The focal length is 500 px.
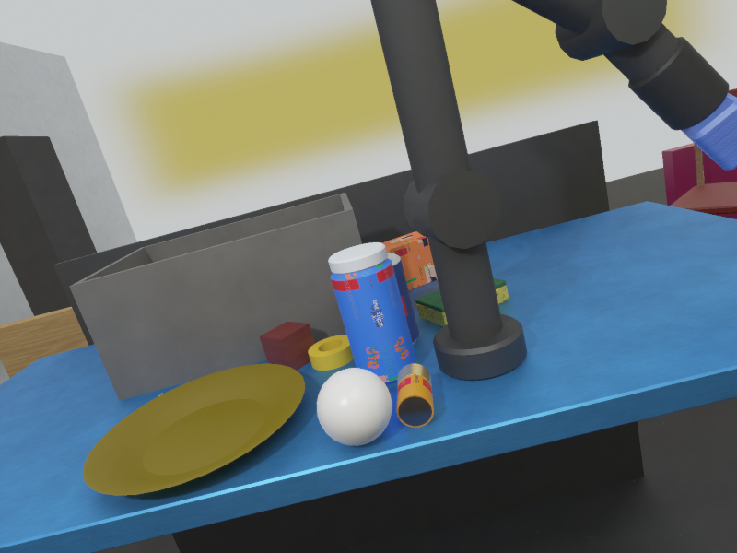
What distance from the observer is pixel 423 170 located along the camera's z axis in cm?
46.4

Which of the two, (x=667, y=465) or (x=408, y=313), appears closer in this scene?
(x=408, y=313)

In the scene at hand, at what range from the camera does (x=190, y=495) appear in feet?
1.441

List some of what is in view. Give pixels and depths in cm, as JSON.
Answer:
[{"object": "battery", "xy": [415, 395], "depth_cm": 44.0}, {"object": "ball", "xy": [354, 406], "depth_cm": 41.4}, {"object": "plate", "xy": [193, 429], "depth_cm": 54.5}]

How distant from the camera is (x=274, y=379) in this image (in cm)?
58.9

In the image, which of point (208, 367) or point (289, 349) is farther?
point (208, 367)

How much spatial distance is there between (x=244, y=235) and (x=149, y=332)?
280mm

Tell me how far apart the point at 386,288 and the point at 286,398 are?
162 mm

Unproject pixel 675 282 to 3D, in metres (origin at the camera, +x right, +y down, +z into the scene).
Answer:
(0.365, 0.007, 0.597)

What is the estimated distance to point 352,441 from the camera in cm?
42.3

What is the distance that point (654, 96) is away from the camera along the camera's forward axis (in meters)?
0.526

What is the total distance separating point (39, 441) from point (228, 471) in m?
0.336

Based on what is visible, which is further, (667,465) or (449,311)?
(667,465)

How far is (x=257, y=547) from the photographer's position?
138.5 cm

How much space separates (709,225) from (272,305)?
0.658 m

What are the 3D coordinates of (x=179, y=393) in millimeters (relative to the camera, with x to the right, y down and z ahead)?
(-231, 142, 613)

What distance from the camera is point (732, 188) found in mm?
2110

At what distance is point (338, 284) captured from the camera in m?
0.513
